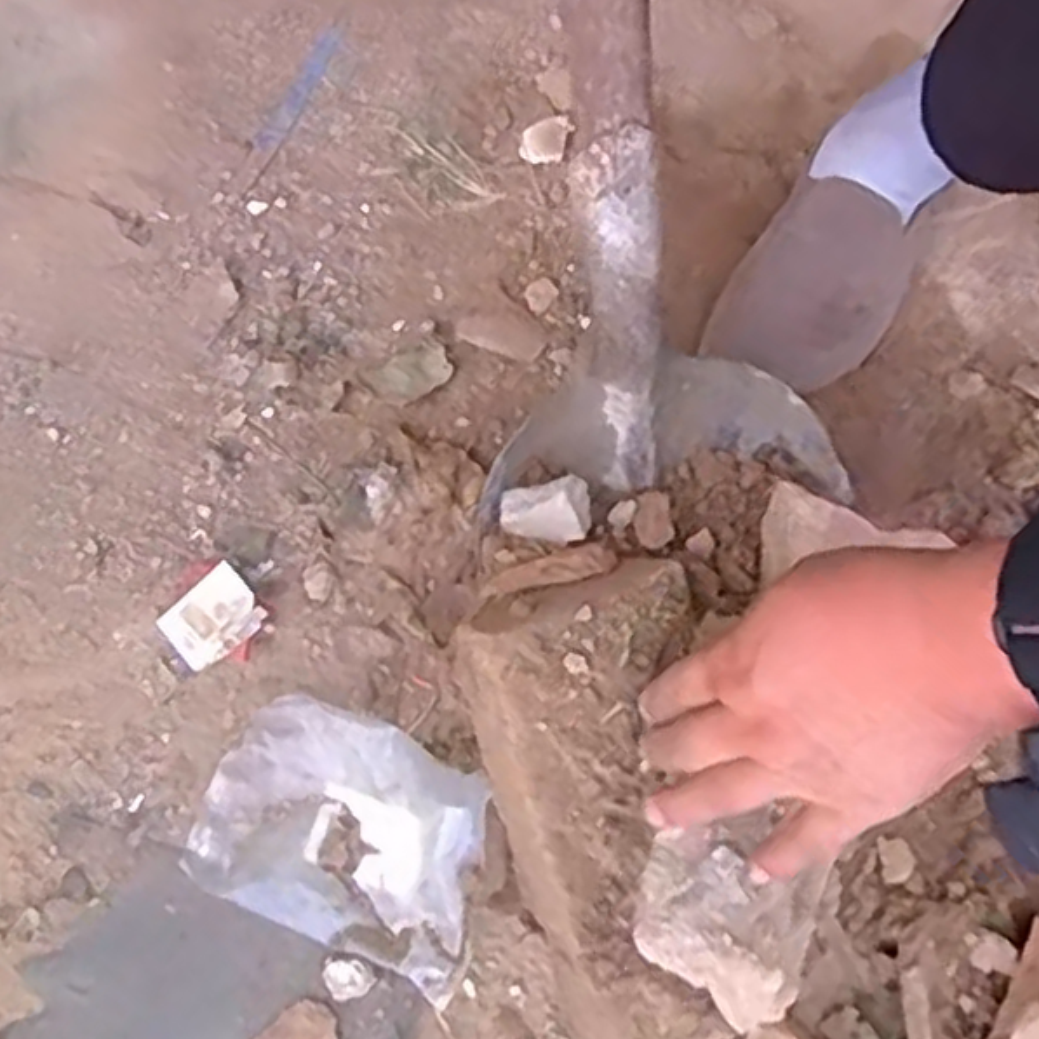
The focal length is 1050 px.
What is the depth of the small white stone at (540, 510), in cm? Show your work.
Opposite edges: (499, 510), (591, 510)
True size ≈ 4.8 cm
Size in pixels = 591 − 499 = 92 px
Depth = focal length × true size / size in pixels = 1050 × 4.8 / 92 = 54.8 cm
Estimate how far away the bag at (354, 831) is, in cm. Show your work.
Opposite edges: (202, 795), (465, 929)
True size ≈ 16.4 cm
Size in pixels = √((465 − 202)² + (929 − 795)²) = 295 px
Depth = focal length × true size / size in pixels = 1050 × 16.4 / 295 = 58.4 cm
